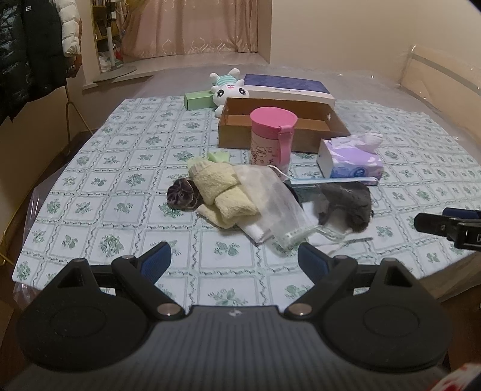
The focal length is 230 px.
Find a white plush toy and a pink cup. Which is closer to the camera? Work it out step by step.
White plush toy: pixel (226, 86), depth ~ 70.3 cm
Pink cup: pixel (273, 124), depth ~ 38.8 cm
Compare the depths: 38.8 < 70.3
Answer: pink cup
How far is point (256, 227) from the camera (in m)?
0.35
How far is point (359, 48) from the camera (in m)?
1.27
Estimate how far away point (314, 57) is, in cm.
135.7
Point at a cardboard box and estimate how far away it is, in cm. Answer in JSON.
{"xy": [318, 122], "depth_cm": 67.9}
